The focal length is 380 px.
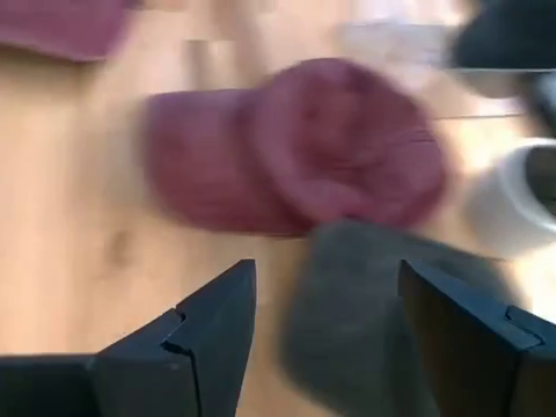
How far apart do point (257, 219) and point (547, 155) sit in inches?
9.96

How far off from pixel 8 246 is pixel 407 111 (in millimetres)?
328

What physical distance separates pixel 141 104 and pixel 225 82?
83 millimetres

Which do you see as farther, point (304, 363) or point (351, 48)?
point (351, 48)

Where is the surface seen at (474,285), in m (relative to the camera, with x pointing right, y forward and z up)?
(0.140, 0.260, -0.055)

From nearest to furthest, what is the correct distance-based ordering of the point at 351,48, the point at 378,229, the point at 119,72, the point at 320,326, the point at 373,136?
the point at 320,326 < the point at 378,229 < the point at 373,136 < the point at 119,72 < the point at 351,48

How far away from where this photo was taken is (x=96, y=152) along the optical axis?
0.323 meters

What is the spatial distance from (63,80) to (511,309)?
38.9 cm

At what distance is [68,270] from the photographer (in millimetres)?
280

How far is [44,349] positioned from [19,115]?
195 millimetres

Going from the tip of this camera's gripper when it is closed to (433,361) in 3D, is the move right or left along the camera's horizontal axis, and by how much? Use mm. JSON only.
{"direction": "right", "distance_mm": 19}

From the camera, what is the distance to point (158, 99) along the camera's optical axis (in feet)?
1.011

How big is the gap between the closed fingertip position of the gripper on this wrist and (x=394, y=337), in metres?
0.160

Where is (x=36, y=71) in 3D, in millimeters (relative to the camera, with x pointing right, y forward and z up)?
(-216, 345, 123)

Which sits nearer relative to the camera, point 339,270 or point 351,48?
point 339,270

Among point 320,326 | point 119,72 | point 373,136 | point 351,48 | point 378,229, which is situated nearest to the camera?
point 320,326

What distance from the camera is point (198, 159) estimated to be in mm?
288

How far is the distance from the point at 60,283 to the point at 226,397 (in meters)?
0.246

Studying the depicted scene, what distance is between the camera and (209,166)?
11.34 inches

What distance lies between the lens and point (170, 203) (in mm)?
297

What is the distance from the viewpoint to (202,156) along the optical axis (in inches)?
11.34

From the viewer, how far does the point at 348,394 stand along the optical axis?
0.822ft

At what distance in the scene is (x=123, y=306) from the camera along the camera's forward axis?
276 millimetres

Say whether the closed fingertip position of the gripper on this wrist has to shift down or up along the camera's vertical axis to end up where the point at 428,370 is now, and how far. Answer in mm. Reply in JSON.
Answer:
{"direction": "down", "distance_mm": 20}

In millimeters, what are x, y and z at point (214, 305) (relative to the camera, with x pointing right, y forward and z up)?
(-12, 75, -19)

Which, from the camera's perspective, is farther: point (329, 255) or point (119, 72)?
point (119, 72)

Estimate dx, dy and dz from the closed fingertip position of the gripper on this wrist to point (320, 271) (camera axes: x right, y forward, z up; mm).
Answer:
(13, 153, -25)
